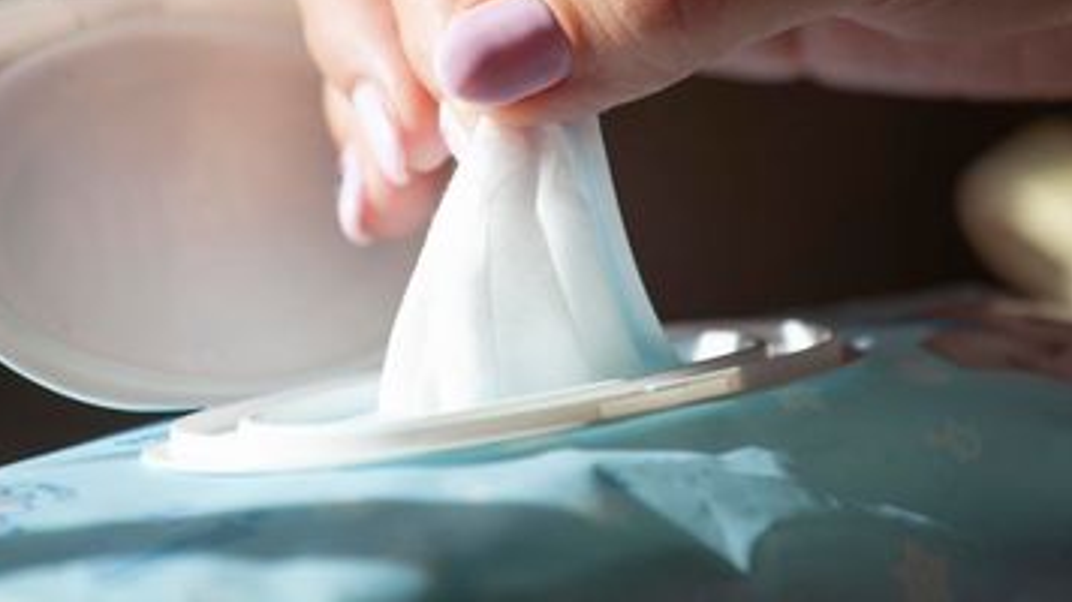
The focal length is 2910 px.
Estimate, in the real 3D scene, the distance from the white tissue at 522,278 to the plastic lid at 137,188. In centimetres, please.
8.1 cm.

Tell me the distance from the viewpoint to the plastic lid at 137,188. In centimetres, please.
43.6 cm.

